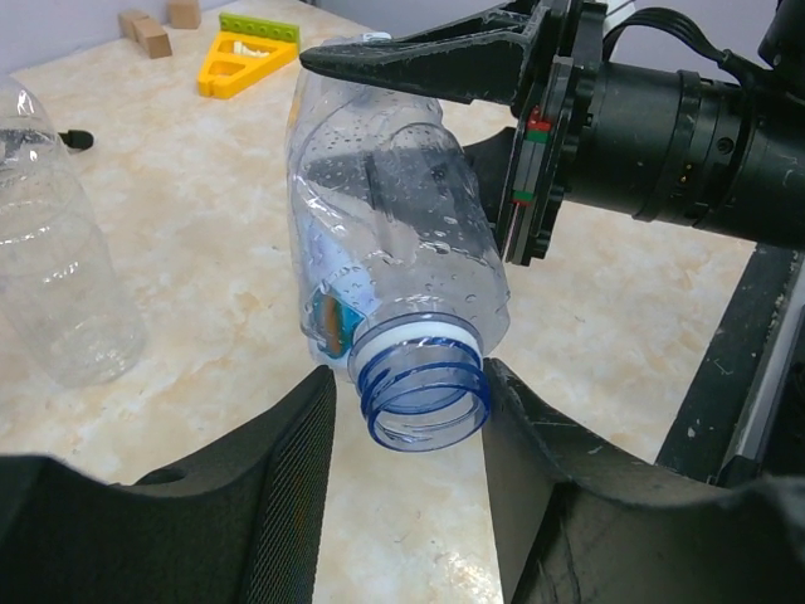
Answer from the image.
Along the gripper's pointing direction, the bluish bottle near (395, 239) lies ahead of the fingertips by 2.7 centimeters.
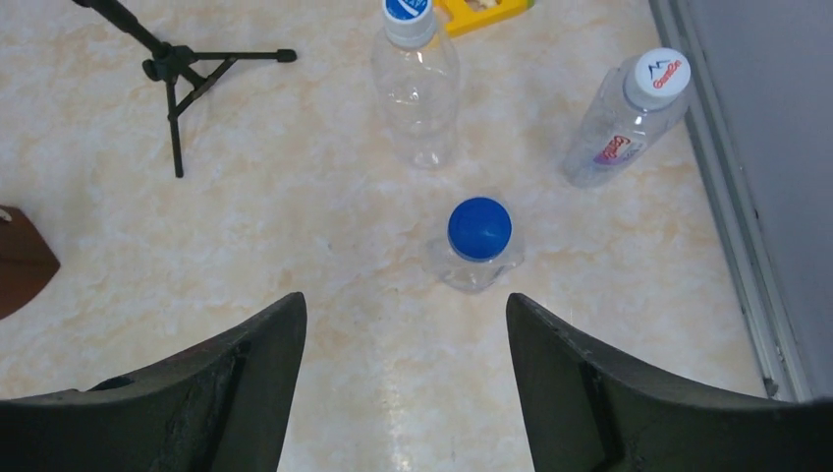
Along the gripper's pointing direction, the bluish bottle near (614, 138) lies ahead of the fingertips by 16.1 centimeters.
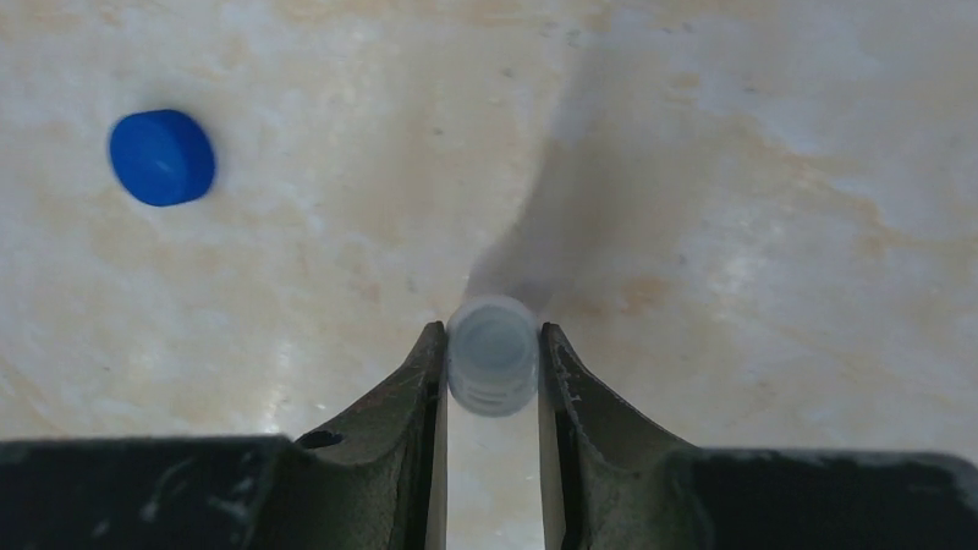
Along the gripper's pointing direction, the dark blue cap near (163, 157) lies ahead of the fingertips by 4.8 centimeters.
